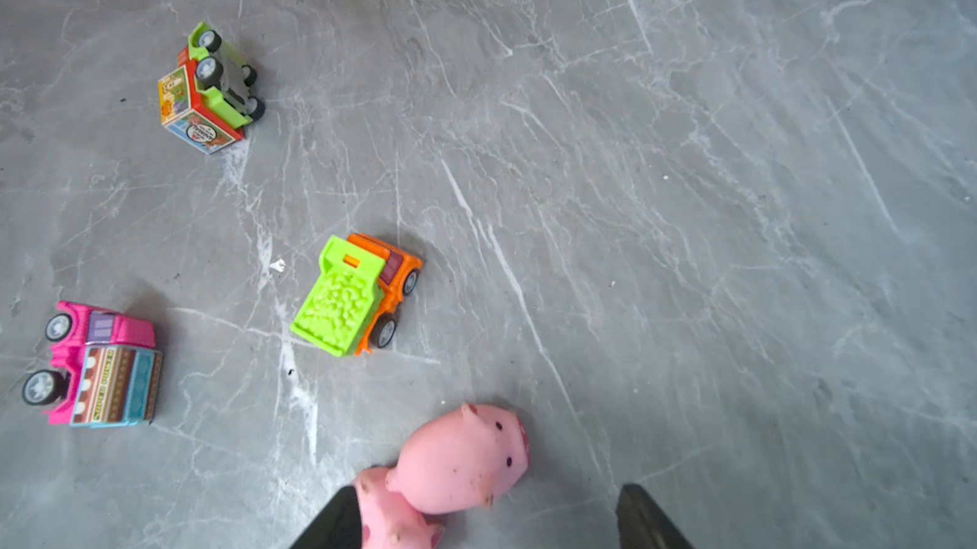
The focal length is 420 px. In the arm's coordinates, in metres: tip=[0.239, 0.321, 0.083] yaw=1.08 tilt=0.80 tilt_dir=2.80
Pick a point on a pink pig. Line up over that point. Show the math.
Pink pig: pixel (464, 459)
Going straight down, the gripper lands at: (505, 477)
Error right in the image ≈ -0.014 m
Error up in the image ≈ 0.005 m
Image right, in the arm's axes = (cos(yaw), sin(yaw)) = (cos(1.08), sin(1.08)) = (0.471, 0.882)
Image up, in the arm's axes = (-sin(yaw), cos(yaw)) = (-0.882, 0.471)
Move = error right × image right + error up × image up = -0.014 × (0.471, 0.882) + 0.005 × (-0.882, 0.471) = (-0.011, -0.010) m
Goal = tip + move = (0.239, 0.321) + (-0.011, -0.010) = (0.228, 0.311) m
Length of the move = √((-0.011)² + (-0.010)²) = 0.015 m
Lined up before the move (within 0.02 m)? 0.015 < 0.02, so yes
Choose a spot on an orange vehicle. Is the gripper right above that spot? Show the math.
Orange vehicle: pixel (402, 266)
Going straight down, the gripper lands at: (505, 477)
Error right in the image ≈ -0.043 m
Error up in the image ≈ 0.074 m
Image right, in the arm's axes = (cos(yaw), sin(yaw)) = (cos(1.08), sin(1.08)) = (0.471, 0.882)
Image up, in the arm's axes = (-sin(yaw), cos(yaw)) = (-0.882, 0.471)
Move = error right × image right + error up × image up = -0.043 × (0.471, 0.882) + 0.074 × (-0.882, 0.471) = (-0.086, -0.003) m
Goal = tip + move = (0.239, 0.321) + (-0.086, -0.003) = (0.153, 0.318) m
Length of the move = √((-0.086)² + (-0.003)²) = 0.086 m
Lined up (within 0.02 m)? 0.086 ≥ 0.02, so no
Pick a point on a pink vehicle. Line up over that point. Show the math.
Pink vehicle: pixel (105, 343)
Going straight down, the gripper lands at: (505, 477)
Error right in the image ≈ -0.165 m
Error up in the image ≈ 0.047 m
Image right, in the arm's axes = (cos(yaw), sin(yaw)) = (cos(1.08), sin(1.08)) = (0.471, 0.882)
Image up, in the arm's axes = (-sin(yaw), cos(yaw)) = (-0.882, 0.471)
Move = error right × image right + error up × image up = -0.165 × (0.471, 0.882) + 0.047 × (-0.882, 0.471) = (-0.119, -0.123) m
Goal = tip + move = (0.239, 0.321) + (-0.119, -0.123) = (0.120, 0.198) m
Length of the move = √((-0.119)² + (-0.123)²) = 0.171 m
Lined up before the move (within 0.02 m)? 0.171 ≥ 0.02, so no
